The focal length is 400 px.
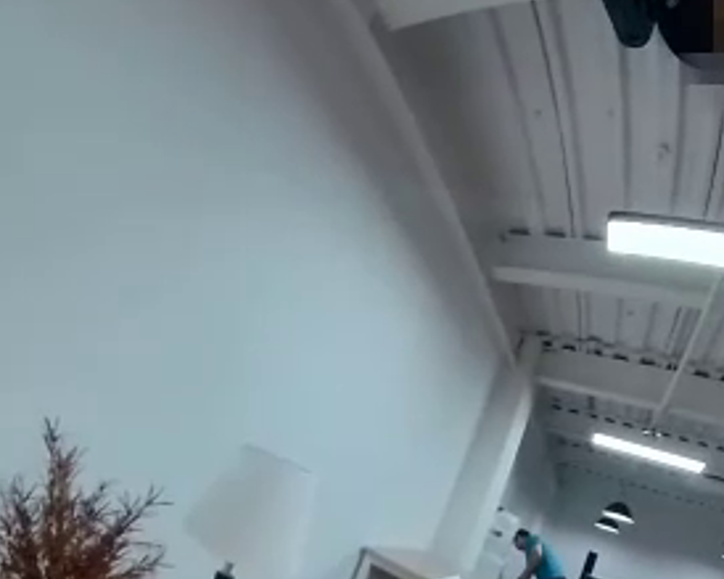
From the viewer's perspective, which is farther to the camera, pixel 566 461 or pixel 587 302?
pixel 566 461

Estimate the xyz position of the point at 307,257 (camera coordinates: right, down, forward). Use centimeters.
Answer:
(-20.2, -12.1, 151.3)

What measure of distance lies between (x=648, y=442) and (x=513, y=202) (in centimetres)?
307.1

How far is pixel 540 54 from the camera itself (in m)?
1.626

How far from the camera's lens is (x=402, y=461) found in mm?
2142

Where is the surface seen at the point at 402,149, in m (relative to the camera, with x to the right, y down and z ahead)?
(0.190, -0.673, 1.921)

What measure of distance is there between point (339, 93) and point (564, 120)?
1.079 meters

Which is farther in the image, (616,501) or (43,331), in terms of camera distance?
(616,501)

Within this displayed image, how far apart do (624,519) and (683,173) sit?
366.1cm

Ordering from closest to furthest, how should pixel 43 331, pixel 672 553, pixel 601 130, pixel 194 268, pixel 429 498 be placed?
1. pixel 43 331
2. pixel 194 268
3. pixel 601 130
4. pixel 429 498
5. pixel 672 553

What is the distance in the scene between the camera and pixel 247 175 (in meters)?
1.294

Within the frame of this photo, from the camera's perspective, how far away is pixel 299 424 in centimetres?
151.8

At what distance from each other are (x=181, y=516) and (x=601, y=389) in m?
3.259

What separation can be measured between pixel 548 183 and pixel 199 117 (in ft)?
6.024

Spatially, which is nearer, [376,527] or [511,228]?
[376,527]

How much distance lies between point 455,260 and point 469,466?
161.4cm

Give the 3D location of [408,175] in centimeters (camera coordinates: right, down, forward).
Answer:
(22.1, -55.8, 196.8)

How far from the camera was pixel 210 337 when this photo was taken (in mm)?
1214

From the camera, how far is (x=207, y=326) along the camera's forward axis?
3.963 ft

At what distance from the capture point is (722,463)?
119.07 inches

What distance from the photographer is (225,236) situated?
4.101 ft

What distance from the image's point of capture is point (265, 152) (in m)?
1.340

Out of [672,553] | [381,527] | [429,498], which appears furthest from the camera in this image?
[672,553]
